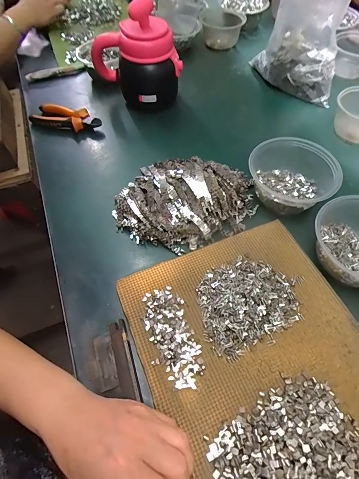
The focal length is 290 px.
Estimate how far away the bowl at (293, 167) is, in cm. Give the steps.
Edge pixels: (250, 174), (343, 174)
Physical size across the view ≈ 14.8 cm
Size in pixels = 343 − 250 = 93 px
Depth = focal length × physical size / size in pixels = 290 × 14.8 / 93 = 46.2 cm
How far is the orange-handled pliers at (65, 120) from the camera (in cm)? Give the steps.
Edge pixels: (29, 115), (102, 124)
Physical size across the view ≈ 14.8 cm
Size in pixels = √((102 − 29)² + (124 − 115)²) = 74 px
Depth = focal length × physical size / size in pixels = 290 × 14.8 / 74 = 58.0 cm
